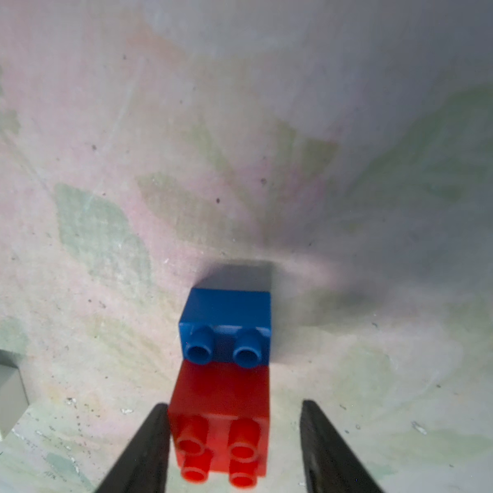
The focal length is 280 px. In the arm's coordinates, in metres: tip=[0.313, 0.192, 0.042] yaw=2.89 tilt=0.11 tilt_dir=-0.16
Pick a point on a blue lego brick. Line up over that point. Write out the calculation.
Blue lego brick: pixel (226, 319)
Spot straight below the gripper: (228, 409)
Offset right in the image: about -0.002 m
Offset up in the image: about 0.025 m
Image right, in the arm's axes = (cos(yaw), sin(yaw)) = (cos(2.89), sin(2.89)) = (-0.969, 0.249)
Image up, in the arm's axes = (-sin(yaw), cos(yaw)) = (-0.249, -0.969)
Move = offset right * image right + offset up * image up = -0.002 * (-0.969, 0.249) + 0.025 * (-0.249, -0.969) = (-0.004, -0.025) m
New position = tip + move = (0.313, 0.192) + (-0.004, -0.025) = (0.309, 0.167) m
Length of the move = sqrt((-0.004)^2 + (-0.025)^2) = 0.025 m
Lined up already (within 0.02 m)? 0.025 >= 0.02, so no
